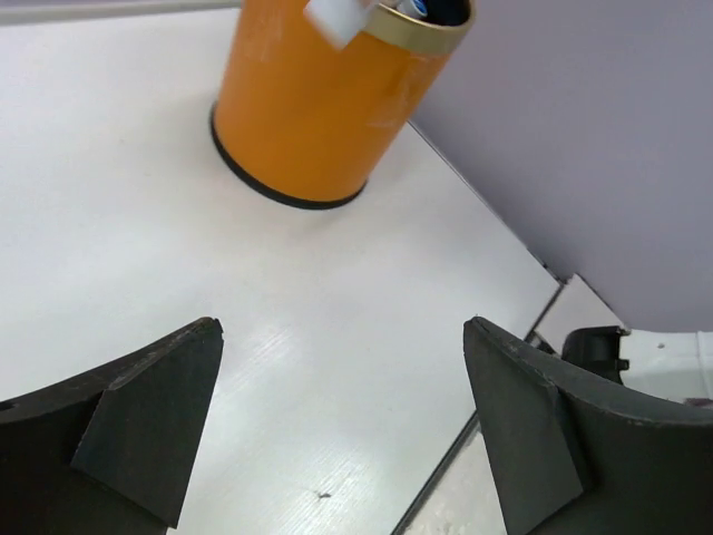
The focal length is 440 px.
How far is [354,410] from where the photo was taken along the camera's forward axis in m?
0.457

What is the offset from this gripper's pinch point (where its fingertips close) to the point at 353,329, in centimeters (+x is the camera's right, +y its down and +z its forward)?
(-0.1, 4.8, 35.5)

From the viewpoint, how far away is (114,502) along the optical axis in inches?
3.32

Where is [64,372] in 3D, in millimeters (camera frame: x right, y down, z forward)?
(-244, 82, 355)

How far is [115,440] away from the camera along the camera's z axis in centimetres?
8.5

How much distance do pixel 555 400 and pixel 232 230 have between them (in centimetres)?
45.9

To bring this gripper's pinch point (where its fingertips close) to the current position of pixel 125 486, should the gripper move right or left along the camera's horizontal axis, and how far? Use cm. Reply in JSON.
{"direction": "left", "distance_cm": 4.2}

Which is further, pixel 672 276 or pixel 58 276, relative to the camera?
pixel 672 276

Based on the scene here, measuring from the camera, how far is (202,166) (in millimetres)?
520

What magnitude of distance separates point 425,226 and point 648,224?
346 mm

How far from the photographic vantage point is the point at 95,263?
1.342ft

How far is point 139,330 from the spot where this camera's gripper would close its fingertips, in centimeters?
31.9

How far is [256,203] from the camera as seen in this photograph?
20.88 inches

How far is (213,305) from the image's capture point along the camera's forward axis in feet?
1.449

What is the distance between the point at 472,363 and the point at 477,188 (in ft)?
2.372

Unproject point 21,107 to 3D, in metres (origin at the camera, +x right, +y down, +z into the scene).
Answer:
(-0.355, -0.174, 0.453)

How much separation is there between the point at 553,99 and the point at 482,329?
0.662 metres

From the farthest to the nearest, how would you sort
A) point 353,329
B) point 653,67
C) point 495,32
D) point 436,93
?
point 436,93
point 495,32
point 653,67
point 353,329

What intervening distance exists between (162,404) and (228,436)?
0.315 metres

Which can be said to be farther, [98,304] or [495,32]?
[495,32]

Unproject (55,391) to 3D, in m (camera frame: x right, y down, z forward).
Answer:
(-0.059, 0.023, 0.084)

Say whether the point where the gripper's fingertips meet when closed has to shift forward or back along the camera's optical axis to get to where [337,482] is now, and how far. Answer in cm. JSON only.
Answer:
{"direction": "forward", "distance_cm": 26.3}

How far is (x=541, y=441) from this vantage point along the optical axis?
3.43 inches

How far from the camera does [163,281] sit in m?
0.431

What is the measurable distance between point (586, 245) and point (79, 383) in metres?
0.787

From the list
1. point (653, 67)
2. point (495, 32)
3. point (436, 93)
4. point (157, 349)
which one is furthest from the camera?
point (436, 93)
